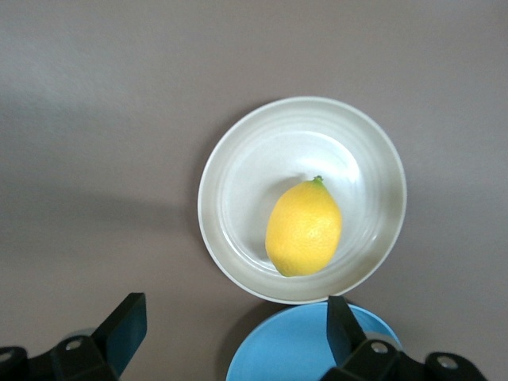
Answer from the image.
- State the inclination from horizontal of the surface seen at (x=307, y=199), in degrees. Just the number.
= 47
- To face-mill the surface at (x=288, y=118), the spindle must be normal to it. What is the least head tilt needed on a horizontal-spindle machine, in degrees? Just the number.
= 61
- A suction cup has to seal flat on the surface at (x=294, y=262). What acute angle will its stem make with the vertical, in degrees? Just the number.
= 26
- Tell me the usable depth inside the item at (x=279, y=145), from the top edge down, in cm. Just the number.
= 2.1
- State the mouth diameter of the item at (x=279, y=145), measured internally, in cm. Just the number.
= 19.0
